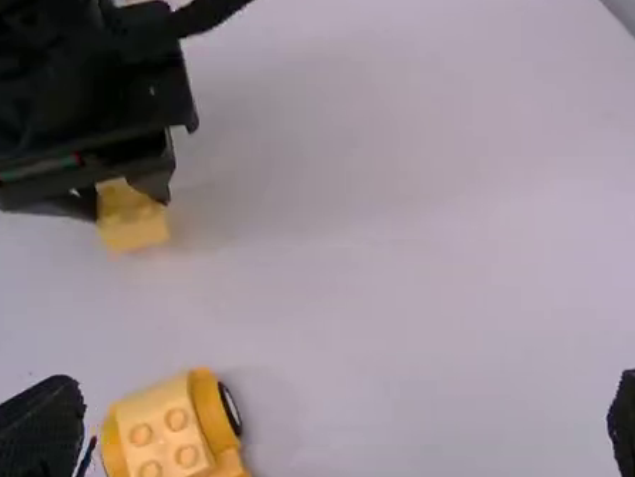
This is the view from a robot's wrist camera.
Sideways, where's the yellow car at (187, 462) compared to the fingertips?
6.9 cm left.
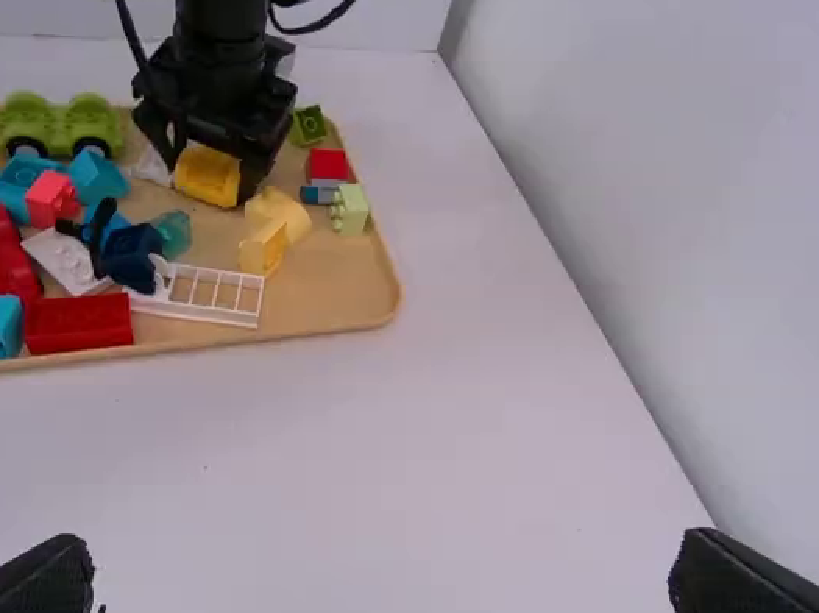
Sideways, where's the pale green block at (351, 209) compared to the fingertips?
2.8 cm left.
